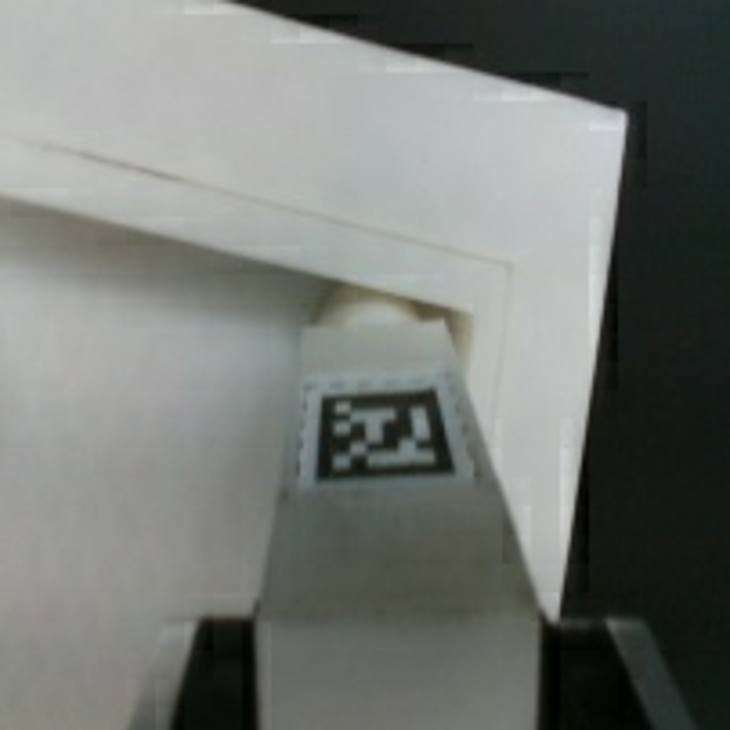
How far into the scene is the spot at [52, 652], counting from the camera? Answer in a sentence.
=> In this image, the depth of the spot at [52, 652] is roughly 6.3in.
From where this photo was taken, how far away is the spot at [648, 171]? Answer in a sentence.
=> Looking through the camera, the spot at [648, 171] is about 5.7in away.
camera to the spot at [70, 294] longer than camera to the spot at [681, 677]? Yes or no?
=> No.
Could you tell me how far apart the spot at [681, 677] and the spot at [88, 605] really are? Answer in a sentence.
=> The spot at [88, 605] lies at a distance from the spot at [681, 677] of about 6.7in.
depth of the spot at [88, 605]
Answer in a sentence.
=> The distance between the lens and the spot at [88, 605] is 6.2in.
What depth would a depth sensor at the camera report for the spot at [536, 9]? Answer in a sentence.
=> The spot at [536, 9] is at a depth of 5.4in.
